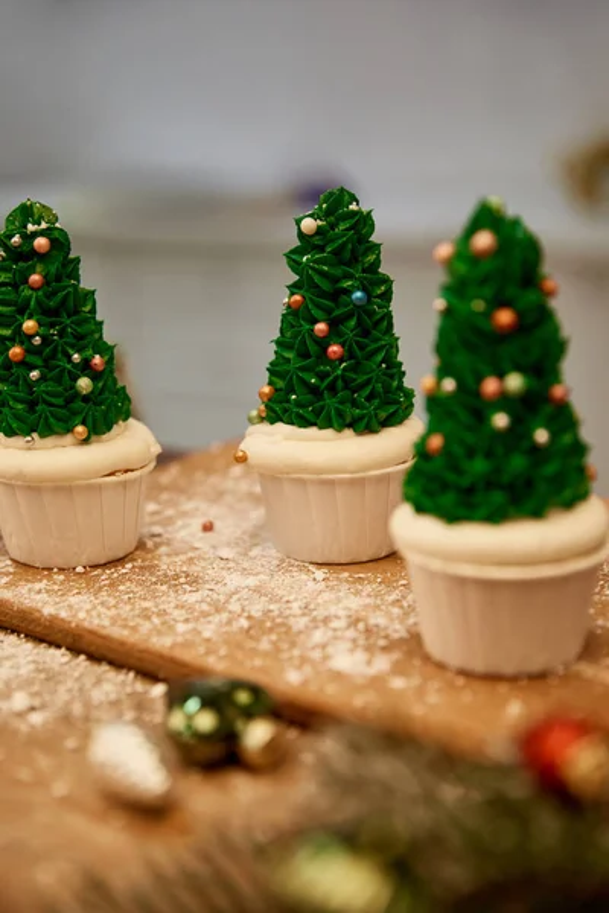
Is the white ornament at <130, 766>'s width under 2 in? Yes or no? Yes
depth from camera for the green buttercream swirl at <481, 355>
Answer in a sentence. The green buttercream swirl at <481, 355> appears at a camera distance of 21.9 in.
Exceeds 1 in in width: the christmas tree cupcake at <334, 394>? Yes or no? Yes
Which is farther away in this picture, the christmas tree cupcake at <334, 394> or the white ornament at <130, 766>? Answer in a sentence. Comparing the white ornament at <130, 766> and the christmas tree cupcake at <334, 394>, the more distant object is the christmas tree cupcake.
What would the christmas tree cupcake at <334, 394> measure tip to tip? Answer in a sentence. Measured end to end, the christmas tree cupcake at <334, 394> is approximately 5.8 in.
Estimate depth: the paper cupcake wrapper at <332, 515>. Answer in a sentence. The distance between the lens and the paper cupcake wrapper at <332, 515> is 26.9 in.
